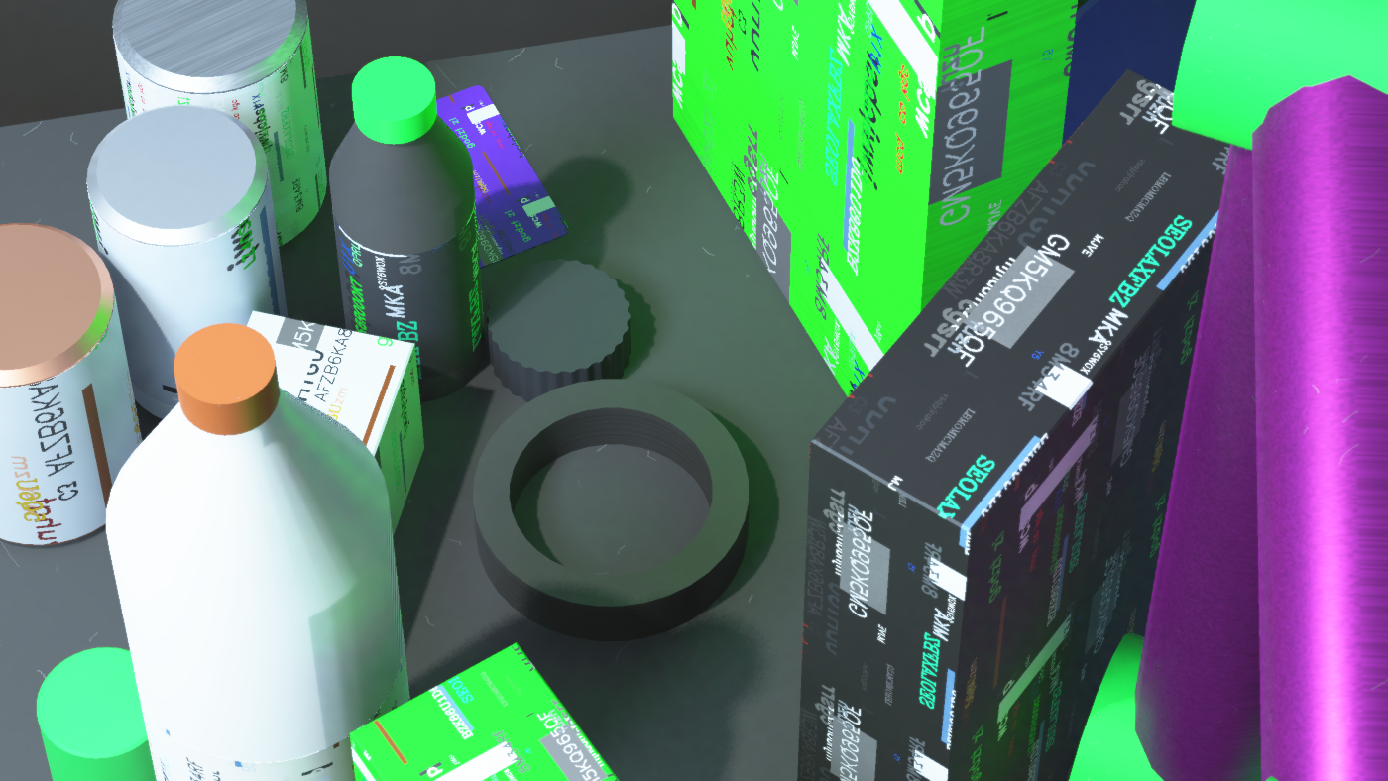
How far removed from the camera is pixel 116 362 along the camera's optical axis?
1521mm

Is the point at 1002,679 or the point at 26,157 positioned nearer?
the point at 1002,679

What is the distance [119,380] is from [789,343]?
0.875 ft

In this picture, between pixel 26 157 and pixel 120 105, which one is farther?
pixel 120 105

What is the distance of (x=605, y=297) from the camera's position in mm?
1612

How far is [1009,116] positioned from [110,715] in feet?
1.209

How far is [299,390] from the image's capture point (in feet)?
5.020

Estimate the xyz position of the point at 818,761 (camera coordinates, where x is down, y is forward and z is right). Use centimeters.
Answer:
(12.4, 139.6, 4.2)

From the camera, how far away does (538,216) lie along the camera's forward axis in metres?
1.664

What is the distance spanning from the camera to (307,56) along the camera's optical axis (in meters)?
1.594

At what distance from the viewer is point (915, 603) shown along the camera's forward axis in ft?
4.208

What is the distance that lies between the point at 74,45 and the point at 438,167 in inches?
24.96

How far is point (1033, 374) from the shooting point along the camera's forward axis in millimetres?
1268

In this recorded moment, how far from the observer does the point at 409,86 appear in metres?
1.501

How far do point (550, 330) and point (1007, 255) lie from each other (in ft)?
1.131

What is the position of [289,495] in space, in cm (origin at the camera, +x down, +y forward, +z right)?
(3.2, 126.0, -12.2)

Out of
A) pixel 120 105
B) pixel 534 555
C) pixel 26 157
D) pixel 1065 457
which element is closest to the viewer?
pixel 1065 457
